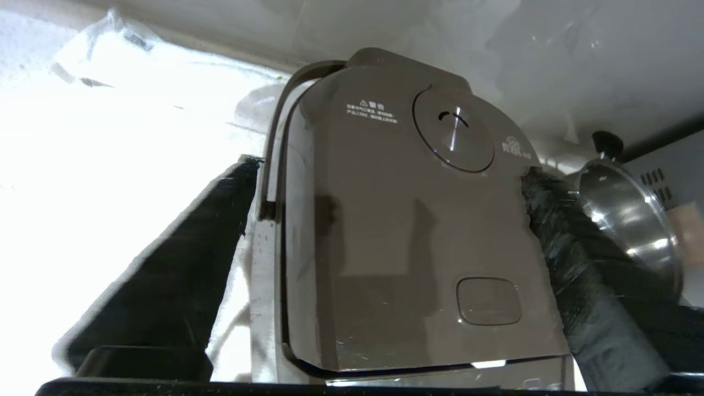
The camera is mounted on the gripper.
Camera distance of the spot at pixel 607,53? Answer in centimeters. I'd estimate 53 cm.
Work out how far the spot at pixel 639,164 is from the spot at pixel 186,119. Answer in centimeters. About 79 cm, straight-line.
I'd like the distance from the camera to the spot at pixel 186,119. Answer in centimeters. That's 43 cm.
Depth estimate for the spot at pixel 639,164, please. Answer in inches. 27 in from the camera.
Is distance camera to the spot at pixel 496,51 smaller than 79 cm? Yes
